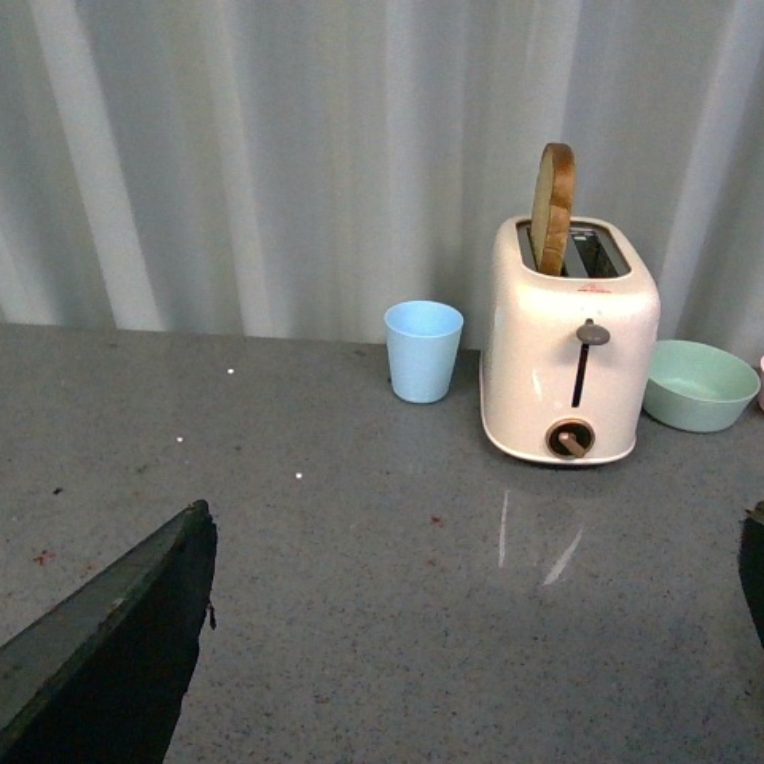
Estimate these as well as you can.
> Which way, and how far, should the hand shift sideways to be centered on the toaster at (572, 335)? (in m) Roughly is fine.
right by 0.11 m
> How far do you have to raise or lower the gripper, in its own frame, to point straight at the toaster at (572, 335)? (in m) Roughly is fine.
down by 0.13 m
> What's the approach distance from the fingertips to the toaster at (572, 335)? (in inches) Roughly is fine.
14 in
